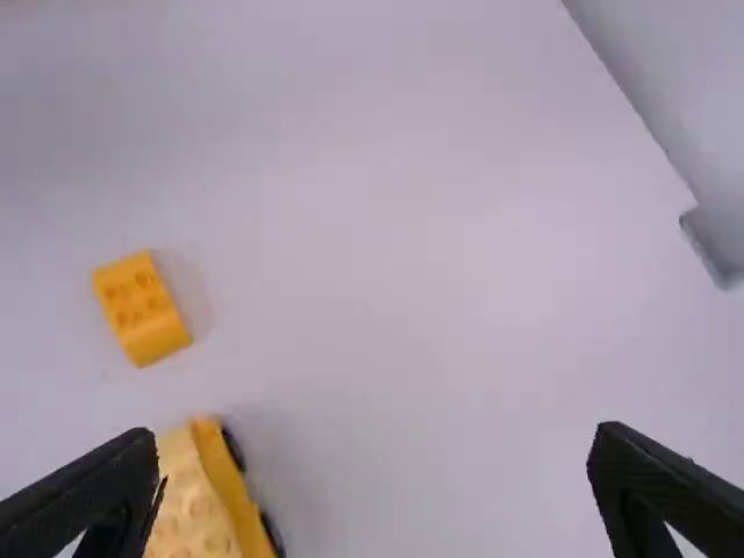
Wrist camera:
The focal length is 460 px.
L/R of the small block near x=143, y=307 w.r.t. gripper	left
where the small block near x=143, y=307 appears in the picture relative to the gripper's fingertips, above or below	above
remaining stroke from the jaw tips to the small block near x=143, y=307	14.1 cm
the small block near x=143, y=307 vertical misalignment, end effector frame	4.4 cm down
